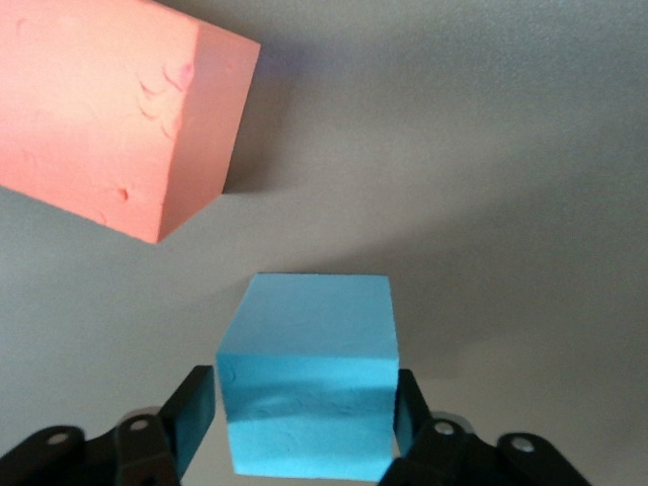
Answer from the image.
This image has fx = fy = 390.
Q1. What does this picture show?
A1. A black gripper has its two fingers on either side of a light blue cube, with a larger-looking pink cube at the top left, on a plain grey surface.

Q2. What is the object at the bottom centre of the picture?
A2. A light blue cube

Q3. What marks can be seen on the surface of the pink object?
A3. It has a few small dents and nicks, mostly near one edge.

Q4. what's the side-to-side gap from the fingers to the light blue cube seen at (309, 380)
A4. 0.005 meters to the right.

